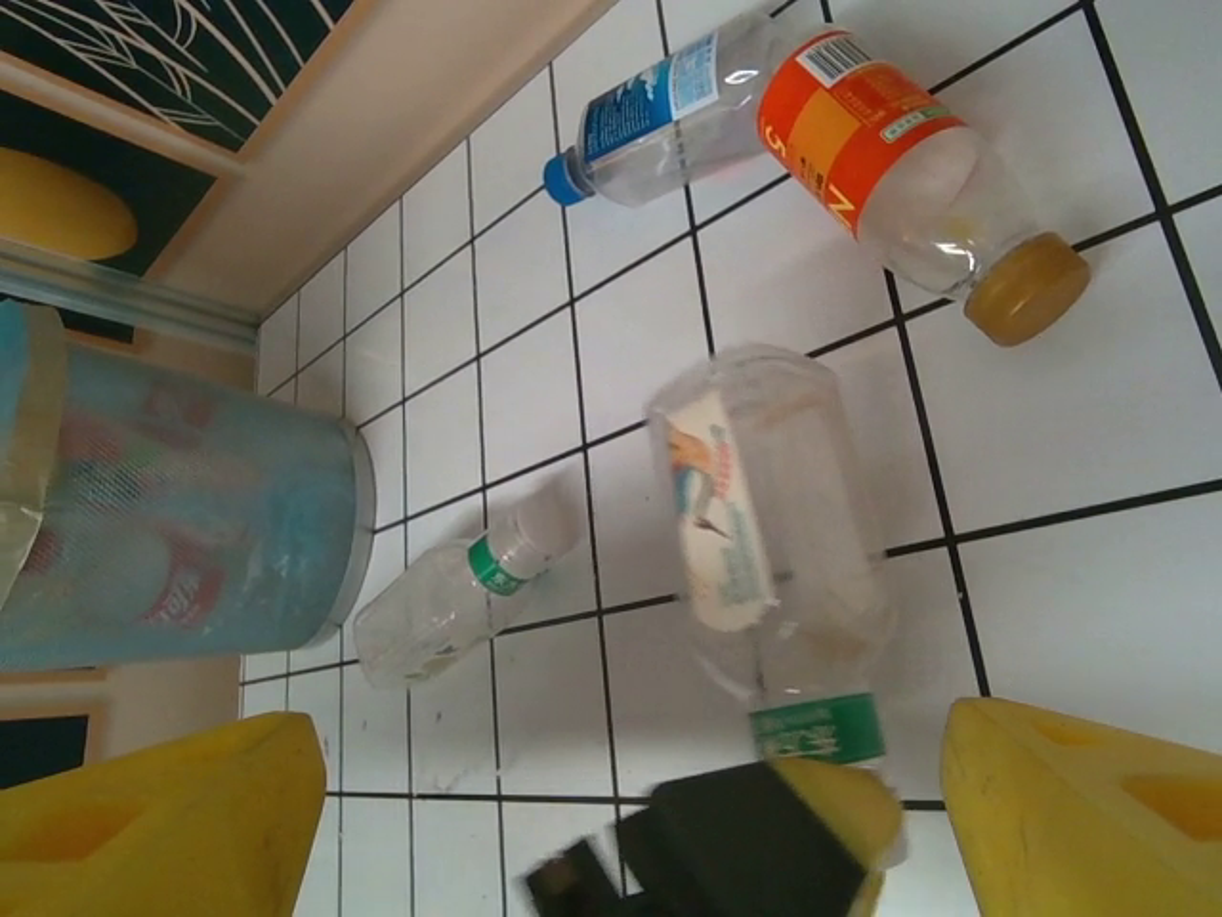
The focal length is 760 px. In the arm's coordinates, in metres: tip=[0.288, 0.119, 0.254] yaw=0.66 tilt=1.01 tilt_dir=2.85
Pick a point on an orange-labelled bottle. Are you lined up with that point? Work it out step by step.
Orange-labelled bottle: at (888, 155)
Spot straight below the gripper: (1098, 704)
Offset right in the picture ≈ -0.020 m
Offset up in the picture ≈ 0.201 m
Picture right, in the arm's axes = (cos(yaw), sin(yaw)) = (cos(0.66), sin(0.66)) = (0.790, 0.613)
Picture up, in the arm's axes = (-sin(yaw), cos(yaw)) = (-0.613, 0.790)
Move = offset right × picture right + offset up × picture up = -0.020 × (0.790, 0.613) + 0.201 × (-0.613, 0.790) = (-0.139, 0.147) m
New position = tip + move = (0.288, 0.119) + (-0.139, 0.147) = (0.149, 0.266) m
Distance to move = √((-0.139)² + 0.147²) = 0.202 m
Lined up (within 0.02 m)? 0.202 ≥ 0.02, so no
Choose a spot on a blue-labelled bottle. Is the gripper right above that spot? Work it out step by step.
Blue-labelled bottle: at (650, 125)
Spot straight below the gripper: (1098, 704)
Offset right in the picture ≈ -0.135 m
Offset up in the picture ≈ 0.286 m
Picture right, in the arm's axes = (cos(yaw), sin(yaw)) = (cos(0.66), sin(0.66)) = (0.790, 0.613)
Picture up, in the arm's axes = (-sin(yaw), cos(yaw)) = (-0.613, 0.790)
Move = offset right × picture right + offset up × picture up = -0.135 × (0.790, 0.613) + 0.286 × (-0.613, 0.790) = (-0.282, 0.143) m
New position = tip + move = (0.288, 0.119) + (-0.282, 0.143) = (0.006, 0.262) m
Distance to move = √((-0.282)² + 0.143²) = 0.316 m
Lined up (within 0.02 m)? 0.316 ≥ 0.02, so no
